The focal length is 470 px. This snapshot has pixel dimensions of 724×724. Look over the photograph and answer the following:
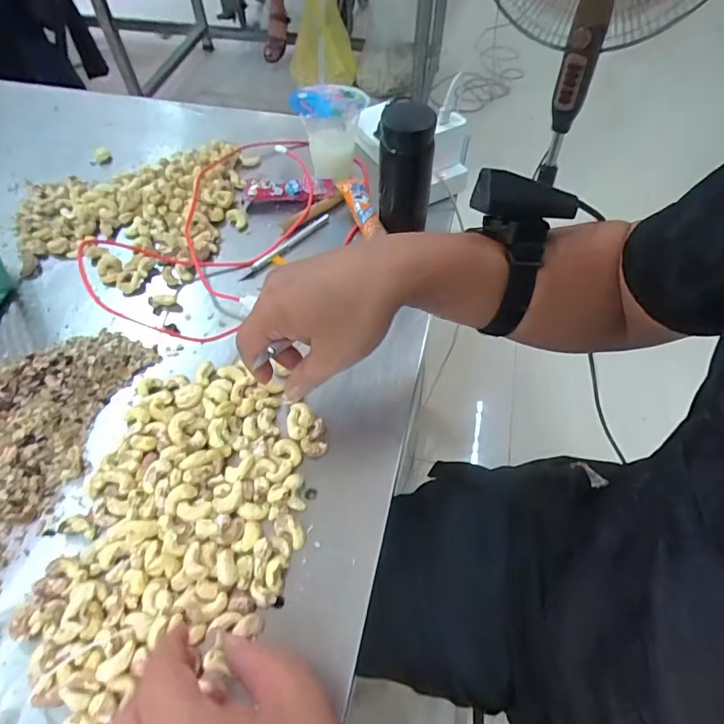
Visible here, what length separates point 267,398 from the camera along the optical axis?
424 mm

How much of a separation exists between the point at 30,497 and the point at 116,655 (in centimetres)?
15.4

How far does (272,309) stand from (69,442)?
0.249 m

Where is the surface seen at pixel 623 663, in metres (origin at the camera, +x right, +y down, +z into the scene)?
(0.135, 0.155, 0.240)

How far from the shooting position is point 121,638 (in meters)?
0.318

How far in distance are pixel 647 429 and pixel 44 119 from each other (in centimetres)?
101.9

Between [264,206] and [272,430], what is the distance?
0.323 metres

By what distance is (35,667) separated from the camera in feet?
1.027

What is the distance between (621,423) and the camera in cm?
57.3

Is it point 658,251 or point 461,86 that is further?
point 461,86

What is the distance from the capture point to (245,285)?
0.525m

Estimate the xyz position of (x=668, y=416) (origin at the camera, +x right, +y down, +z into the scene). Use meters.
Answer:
(0.360, 0.064, 0.549)

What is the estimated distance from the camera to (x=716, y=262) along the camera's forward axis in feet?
0.881

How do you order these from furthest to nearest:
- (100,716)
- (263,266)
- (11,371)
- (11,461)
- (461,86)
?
(461,86) → (263,266) → (11,371) → (11,461) → (100,716)

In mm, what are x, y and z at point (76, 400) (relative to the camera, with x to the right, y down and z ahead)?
(-260, 35, 425)

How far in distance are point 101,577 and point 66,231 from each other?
0.420 m

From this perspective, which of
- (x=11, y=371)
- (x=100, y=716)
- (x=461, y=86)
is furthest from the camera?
(x=461, y=86)

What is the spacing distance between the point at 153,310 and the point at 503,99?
2494mm

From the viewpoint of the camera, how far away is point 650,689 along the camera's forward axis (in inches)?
8.91

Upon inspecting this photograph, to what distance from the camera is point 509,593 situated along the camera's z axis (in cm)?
39.7

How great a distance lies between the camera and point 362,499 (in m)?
0.387

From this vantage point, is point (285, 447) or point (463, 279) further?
point (285, 447)
